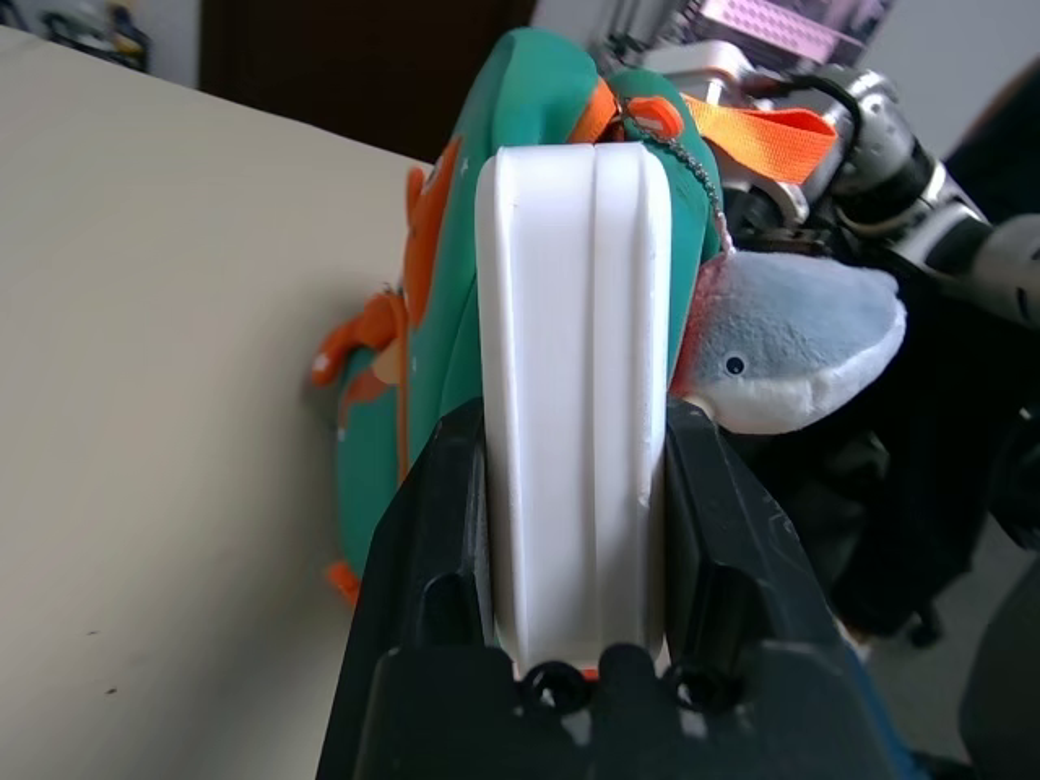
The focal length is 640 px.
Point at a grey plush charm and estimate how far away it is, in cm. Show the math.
Pixel: (788, 332)
Edges: (770, 434), (812, 258)
Apparent size = √((812 - 770)² + (434 - 258)²) = 181 px
Physical size ≈ 6.3 cm
Distance = focal length × physical size / apparent size = 640 × 6.3 / 181 = 22.3 cm
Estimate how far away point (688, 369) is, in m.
0.212
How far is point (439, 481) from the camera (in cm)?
9.3
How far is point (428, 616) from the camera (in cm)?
7.4
